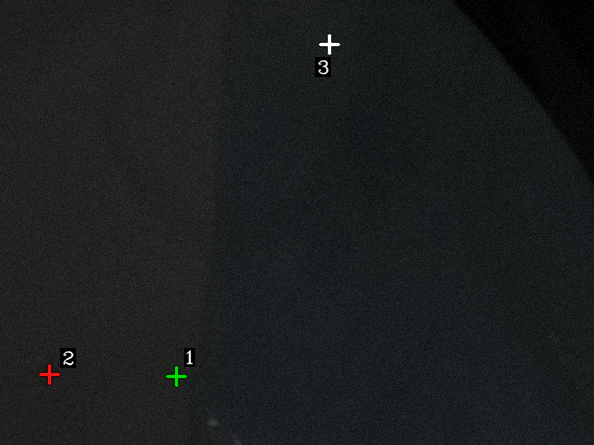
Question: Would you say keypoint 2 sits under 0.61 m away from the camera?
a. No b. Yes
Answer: b

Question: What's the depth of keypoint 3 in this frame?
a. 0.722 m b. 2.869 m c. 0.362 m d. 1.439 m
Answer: c

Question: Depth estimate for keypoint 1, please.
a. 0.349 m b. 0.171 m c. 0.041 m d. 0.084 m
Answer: a

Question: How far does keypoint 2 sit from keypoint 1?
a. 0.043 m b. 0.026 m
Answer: a

